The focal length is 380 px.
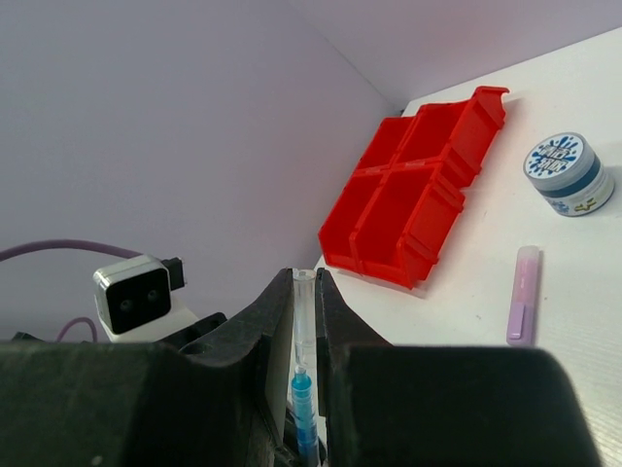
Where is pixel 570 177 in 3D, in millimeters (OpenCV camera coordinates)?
(255, -54, 382)

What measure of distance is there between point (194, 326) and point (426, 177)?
42.8 centimetres

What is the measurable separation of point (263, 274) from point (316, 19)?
56.6 cm

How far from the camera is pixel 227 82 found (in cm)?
76.7

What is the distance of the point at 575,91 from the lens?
0.521m

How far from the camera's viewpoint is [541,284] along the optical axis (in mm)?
407

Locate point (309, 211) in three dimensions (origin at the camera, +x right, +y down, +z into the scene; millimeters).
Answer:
(-22, -43, 864)

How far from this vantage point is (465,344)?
43.8 centimetres

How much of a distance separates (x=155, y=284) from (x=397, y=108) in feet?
2.761

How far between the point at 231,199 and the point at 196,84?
0.234m

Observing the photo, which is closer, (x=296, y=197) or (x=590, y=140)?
(x=590, y=140)

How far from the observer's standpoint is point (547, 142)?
41.8 cm

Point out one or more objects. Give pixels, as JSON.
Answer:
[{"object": "clear cap", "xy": [303, 316]}]

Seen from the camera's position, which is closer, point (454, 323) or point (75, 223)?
point (454, 323)

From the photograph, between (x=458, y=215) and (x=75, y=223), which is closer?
(x=458, y=215)

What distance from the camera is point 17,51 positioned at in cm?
60.5

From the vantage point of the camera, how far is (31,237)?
2.048 ft

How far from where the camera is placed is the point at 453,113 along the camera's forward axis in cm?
65.8
